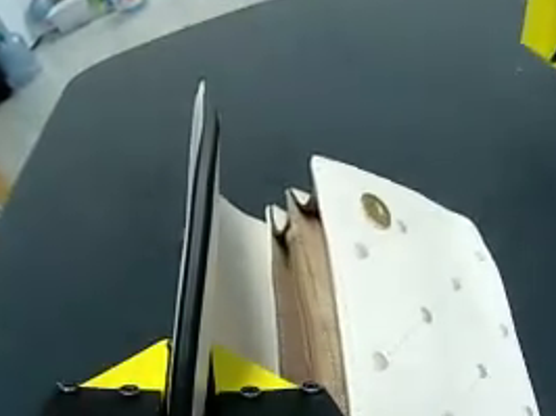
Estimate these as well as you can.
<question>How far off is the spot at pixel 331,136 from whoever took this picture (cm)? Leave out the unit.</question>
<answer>39.4</answer>
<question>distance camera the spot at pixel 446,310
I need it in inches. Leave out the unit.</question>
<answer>7.3</answer>
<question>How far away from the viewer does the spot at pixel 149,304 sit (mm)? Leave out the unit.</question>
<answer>329</answer>
